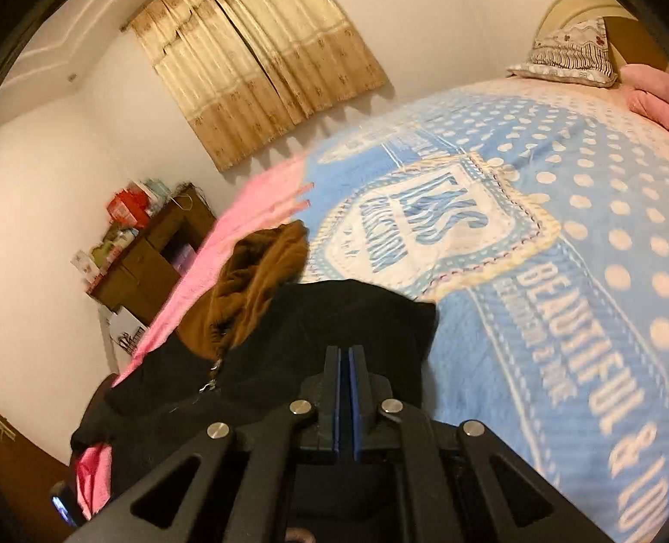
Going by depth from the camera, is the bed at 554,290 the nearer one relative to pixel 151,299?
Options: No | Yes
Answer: Yes
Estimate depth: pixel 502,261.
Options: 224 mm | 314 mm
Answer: 224 mm
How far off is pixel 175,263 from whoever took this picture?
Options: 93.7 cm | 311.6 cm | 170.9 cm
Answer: 170.9 cm
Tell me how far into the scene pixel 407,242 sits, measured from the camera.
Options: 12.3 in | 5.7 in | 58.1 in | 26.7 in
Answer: 12.3 in
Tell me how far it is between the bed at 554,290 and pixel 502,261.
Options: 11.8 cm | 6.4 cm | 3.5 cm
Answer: 6.4 cm
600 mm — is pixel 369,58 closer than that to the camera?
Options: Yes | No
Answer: No
